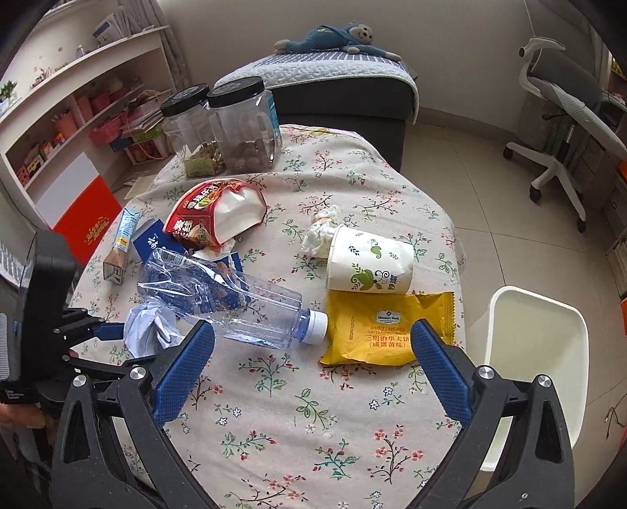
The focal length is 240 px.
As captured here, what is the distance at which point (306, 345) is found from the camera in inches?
8.77

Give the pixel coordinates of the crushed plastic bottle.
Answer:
(231, 302)

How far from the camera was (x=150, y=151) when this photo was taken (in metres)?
1.011

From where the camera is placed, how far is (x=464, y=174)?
756 mm

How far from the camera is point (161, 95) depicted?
861 millimetres

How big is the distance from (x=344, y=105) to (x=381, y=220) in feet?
1.298

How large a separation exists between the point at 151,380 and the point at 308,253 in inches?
8.58

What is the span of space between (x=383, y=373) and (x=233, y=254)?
18.9 centimetres

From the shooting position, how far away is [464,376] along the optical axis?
66 mm

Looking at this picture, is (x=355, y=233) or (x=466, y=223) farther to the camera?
(x=466, y=223)

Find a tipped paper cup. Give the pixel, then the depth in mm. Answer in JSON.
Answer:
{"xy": [372, 262], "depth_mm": 212}

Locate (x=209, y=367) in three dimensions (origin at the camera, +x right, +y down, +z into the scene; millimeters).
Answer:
(-106, 113, 211)

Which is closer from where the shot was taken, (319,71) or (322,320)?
(322,320)

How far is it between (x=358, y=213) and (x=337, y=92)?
38.5 cm

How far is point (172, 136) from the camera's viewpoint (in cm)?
32.5

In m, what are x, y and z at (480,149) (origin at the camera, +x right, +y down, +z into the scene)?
(0.792, -0.505, 0.870)

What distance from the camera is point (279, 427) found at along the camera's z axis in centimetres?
17.5

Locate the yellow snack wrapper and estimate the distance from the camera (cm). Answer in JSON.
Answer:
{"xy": [376, 333], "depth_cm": 21.3}

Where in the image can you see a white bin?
(537, 364)

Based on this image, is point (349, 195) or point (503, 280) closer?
point (349, 195)

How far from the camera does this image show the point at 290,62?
50.7 centimetres
